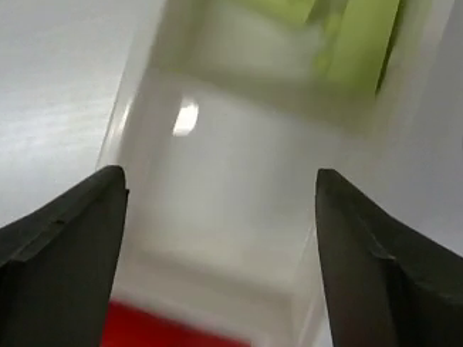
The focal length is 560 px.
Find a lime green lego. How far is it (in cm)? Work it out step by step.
Location: (351, 60)
Endpoints: (325, 21), (392, 39)
Size in pixels = √((392 − 325)² + (39 − 21)²) = 69 px
True size ≈ 2.8 cm
Depth = focal length × true size ÷ size in pixels = 560 × 2.8 ÷ 69 = 22.7 cm
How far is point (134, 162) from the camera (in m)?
0.25
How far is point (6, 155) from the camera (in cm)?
25.8
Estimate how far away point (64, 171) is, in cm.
25.8
